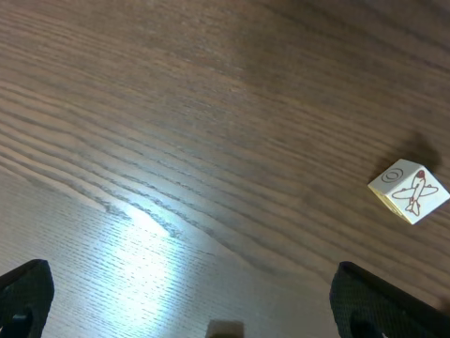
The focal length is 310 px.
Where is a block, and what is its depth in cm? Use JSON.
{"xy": [406, 187], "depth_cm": 20.4}
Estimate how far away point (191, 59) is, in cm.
23.8
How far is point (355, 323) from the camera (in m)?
0.083
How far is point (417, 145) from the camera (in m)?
0.226
